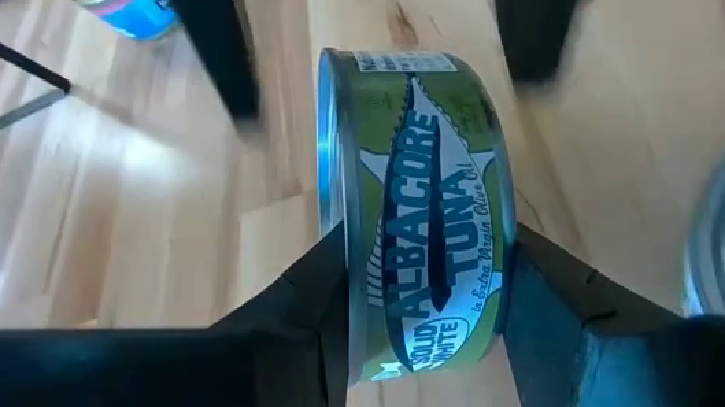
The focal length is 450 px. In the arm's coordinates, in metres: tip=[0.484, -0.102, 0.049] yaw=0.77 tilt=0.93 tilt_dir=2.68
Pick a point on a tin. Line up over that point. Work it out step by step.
Tin: pixel (414, 169)
Where the gripper would land: (426, 241)
Gap right in the image ≈ 0.010 m, ignoring height (the point only appears left of the landing spot because of the viewpoint)
Gap up in the image ≈ 0.002 m
Image right, in the arm's axes = (cos(yaw), sin(yaw)) = (cos(0.77), sin(0.77)) = (0.718, 0.696)
Image up, in the arm's axes = (-sin(yaw), cos(yaw)) = (-0.696, 0.718)
Move = gap right * image right + gap up * image up = 0.010 * (0.718, 0.696) + 0.002 * (-0.696, 0.718) = (0.006, 0.008) m
Goal = tip + move = (0.484, -0.102) + (0.006, 0.008) = (0.490, -0.094) m
Length of the move = sqrt(0.006^2 + 0.008^2) = 0.010 m
Lined up to begin with (within 0.02 m)? 0.010 < 0.02, so yes
